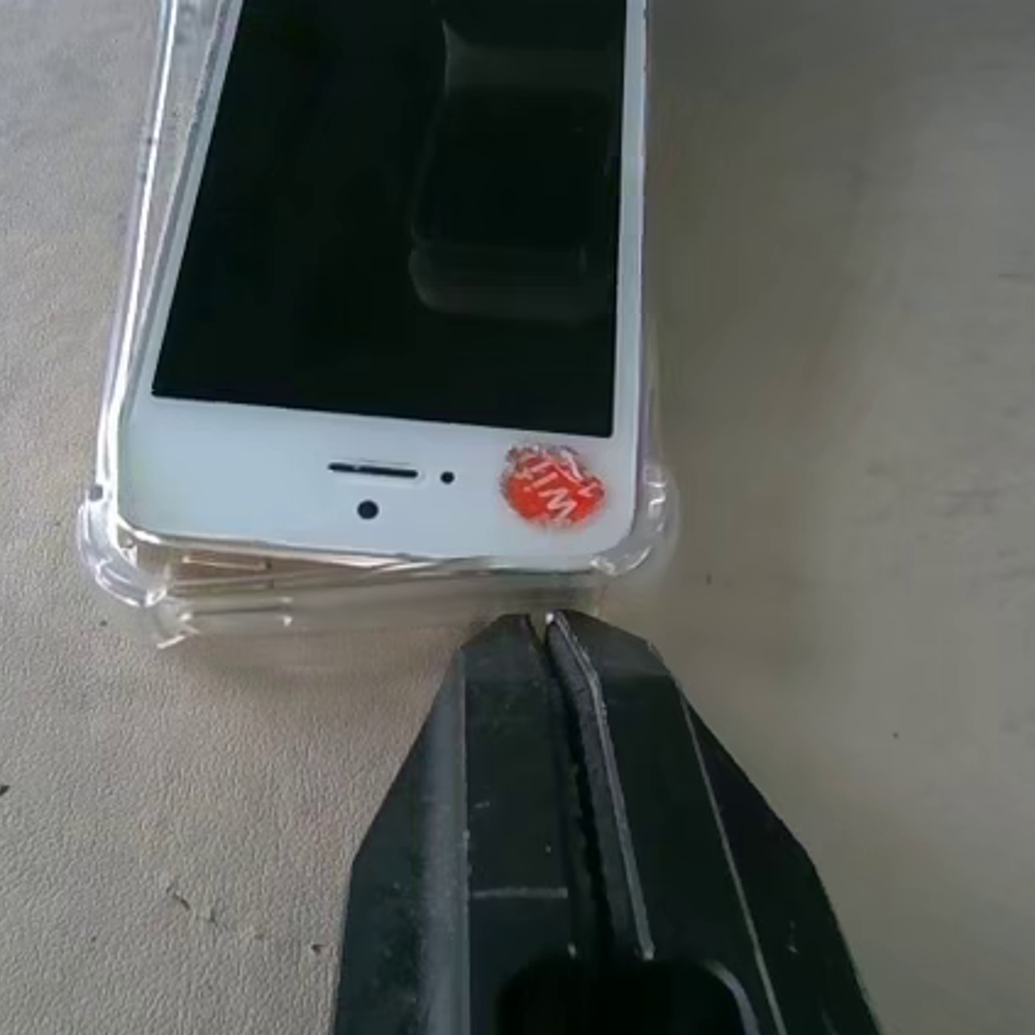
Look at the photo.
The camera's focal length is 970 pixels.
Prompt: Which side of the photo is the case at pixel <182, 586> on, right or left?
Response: Left

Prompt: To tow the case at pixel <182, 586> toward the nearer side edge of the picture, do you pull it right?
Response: No

